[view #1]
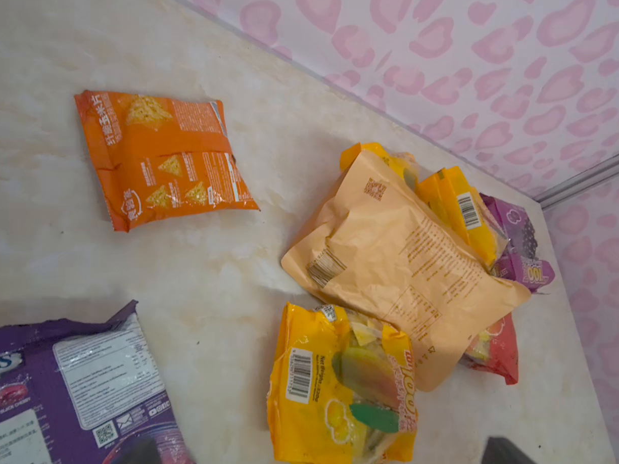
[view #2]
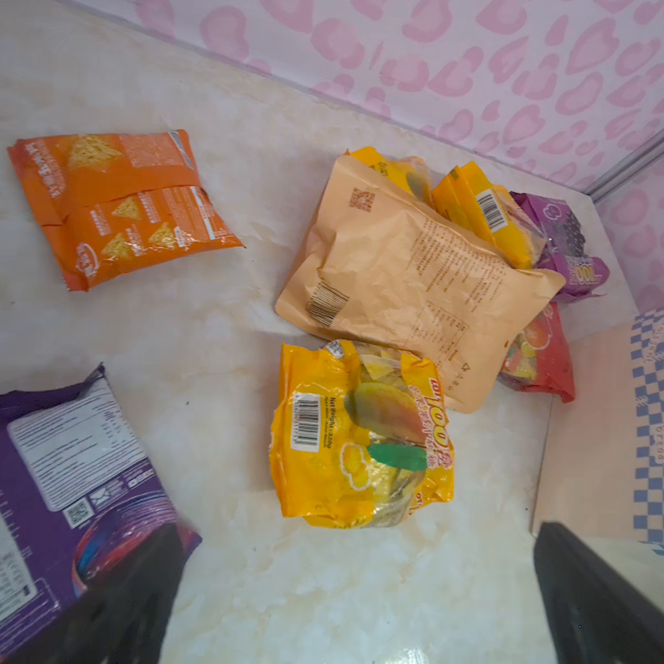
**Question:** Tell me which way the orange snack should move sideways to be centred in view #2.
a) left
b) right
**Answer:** b)

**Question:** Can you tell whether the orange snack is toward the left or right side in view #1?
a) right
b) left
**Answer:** b)

